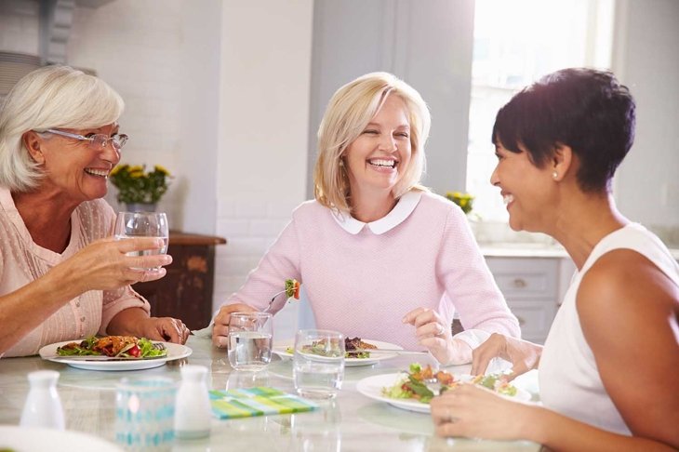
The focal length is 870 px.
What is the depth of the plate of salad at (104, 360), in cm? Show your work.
Opposite edges: (38, 354), (190, 356)
Actual size ~ 33.4 cm
Apparent size = sqrt((190 - 38)**2 + (356 - 354)**2) = 152 px
Depth = focal length * actual size / apparent size = 870 * 33.4 / 152 = 191.2 cm
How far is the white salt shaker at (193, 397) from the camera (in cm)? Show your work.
Opposite edges: (193, 365), (193, 439)
Actual size ~ 11.7 cm
Apparent size = 439 - 365 = 74 px
Depth = focal length * actual size / apparent size = 870 * 11.7 / 74 = 137.6 cm
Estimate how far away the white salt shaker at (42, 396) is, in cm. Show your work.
Opposite edges: (42, 370), (42, 428)
Actual size ~ 8.4 cm
Apparent size = 428 - 370 = 58 px
Depth = focal length * actual size / apparent size = 870 * 8.4 / 58 = 126.0 cm
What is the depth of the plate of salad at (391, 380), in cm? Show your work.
Opposite edges: (357, 391), (531, 396)
Actual size ~ 33.4 cm
Apparent size = sqrt((531 - 357)**2 + (396 - 391)**2) = 174 px
Depth = focal length * actual size / apparent size = 870 * 33.4 / 174 = 167.0 cm
